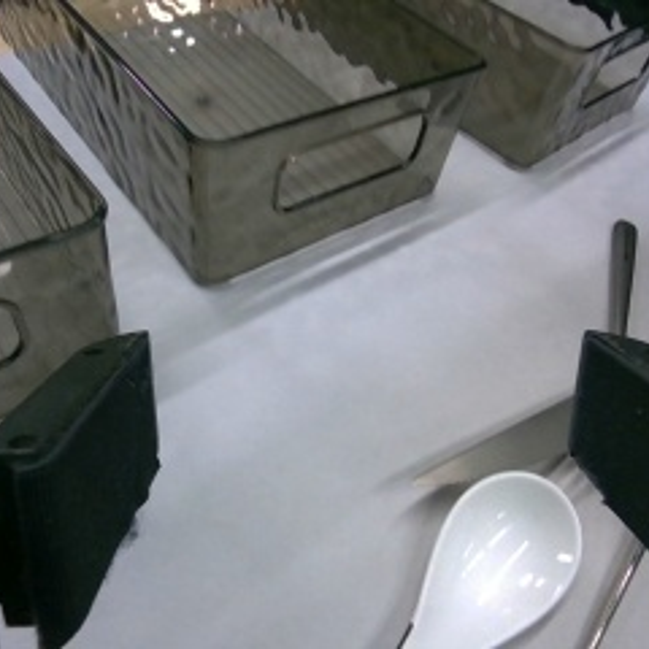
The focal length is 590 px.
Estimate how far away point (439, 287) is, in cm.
28.4
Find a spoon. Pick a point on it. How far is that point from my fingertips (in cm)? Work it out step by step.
Where the fingertips would meet: pixel (368, 363), depth ~ 11.4 cm
Spoon: pixel (496, 561), depth ~ 20.4 cm
Ahead = object depth - fingertip depth = 20.4 - 11.4 = 9.0 cm
Right of the fingertips ~ 5.2 cm
Down from the fingertips ~ 7.5 cm
Distance = sqrt(ahead**2 + right**2 + down**2) = sqrt(9.0**2 + 5.2**2 + 7.5**2) = 12.8 cm
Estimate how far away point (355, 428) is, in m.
0.23
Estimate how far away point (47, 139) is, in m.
0.19
